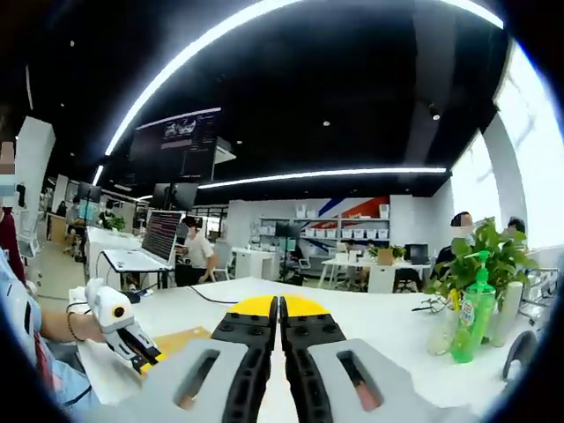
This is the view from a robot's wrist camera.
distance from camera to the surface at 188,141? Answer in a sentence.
The surface at 188,141 appears at a camera distance of 0.720 m.
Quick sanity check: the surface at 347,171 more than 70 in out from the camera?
yes
